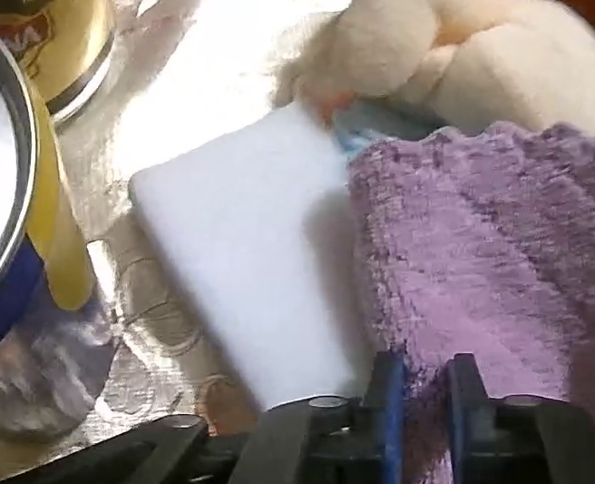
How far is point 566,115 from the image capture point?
17.3 centimetres

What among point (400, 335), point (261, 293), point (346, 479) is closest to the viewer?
point (346, 479)

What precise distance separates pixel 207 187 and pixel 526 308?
0.085 m

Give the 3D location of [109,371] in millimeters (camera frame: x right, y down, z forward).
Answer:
(-53, 35, 180)

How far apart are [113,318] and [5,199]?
0.111m

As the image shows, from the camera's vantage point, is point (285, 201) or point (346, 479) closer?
point (346, 479)

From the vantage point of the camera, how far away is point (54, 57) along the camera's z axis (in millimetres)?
166

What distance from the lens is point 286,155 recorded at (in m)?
0.181

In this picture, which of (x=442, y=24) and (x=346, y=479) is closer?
(x=346, y=479)

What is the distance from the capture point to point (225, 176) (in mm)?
176

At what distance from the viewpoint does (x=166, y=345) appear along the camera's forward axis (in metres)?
0.186

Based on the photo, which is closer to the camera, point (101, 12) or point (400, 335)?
point (400, 335)

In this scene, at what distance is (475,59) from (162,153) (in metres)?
0.097

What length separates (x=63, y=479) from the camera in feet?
0.269

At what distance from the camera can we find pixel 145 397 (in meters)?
0.180

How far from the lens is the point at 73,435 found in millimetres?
173

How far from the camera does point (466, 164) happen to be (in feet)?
0.510

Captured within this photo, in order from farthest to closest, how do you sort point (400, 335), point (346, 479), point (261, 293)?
point (261, 293) > point (400, 335) > point (346, 479)

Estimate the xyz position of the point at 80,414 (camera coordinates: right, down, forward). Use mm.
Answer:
(-59, 45, 170)

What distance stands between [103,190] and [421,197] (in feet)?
0.317

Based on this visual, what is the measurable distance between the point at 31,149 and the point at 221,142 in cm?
10.2

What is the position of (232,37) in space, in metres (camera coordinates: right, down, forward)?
(-0.024, -0.068, 0.223)

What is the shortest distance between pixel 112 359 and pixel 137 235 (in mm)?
36
